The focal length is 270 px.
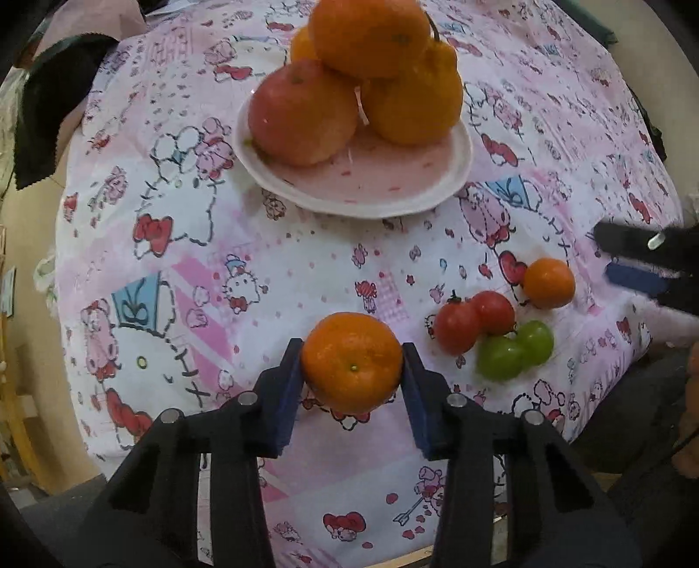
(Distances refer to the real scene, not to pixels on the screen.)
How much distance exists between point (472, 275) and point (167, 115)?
324mm

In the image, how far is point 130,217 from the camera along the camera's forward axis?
16.2 centimetres

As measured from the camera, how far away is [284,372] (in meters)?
0.094

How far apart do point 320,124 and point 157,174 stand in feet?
0.495

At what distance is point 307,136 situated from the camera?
6.03 inches

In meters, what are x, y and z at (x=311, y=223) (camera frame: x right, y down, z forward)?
(-0.027, -0.038, 0.180)

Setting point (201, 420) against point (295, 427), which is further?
point (295, 427)

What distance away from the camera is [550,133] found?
235 millimetres

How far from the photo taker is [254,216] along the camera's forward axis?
0.176 m

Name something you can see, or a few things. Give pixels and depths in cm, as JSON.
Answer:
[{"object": "bench", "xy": [245, 244], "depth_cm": 17.1}]

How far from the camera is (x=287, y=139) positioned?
15.3 cm

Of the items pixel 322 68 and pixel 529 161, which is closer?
pixel 322 68

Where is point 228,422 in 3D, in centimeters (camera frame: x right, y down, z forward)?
(-3.5, 4.1, 6.3)

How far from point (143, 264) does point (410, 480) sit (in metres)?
0.234

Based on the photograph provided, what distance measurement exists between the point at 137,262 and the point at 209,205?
0.233 feet

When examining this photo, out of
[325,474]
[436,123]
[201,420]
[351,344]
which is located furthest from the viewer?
[436,123]

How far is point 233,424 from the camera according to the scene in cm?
6.3

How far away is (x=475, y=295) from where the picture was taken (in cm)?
18.4
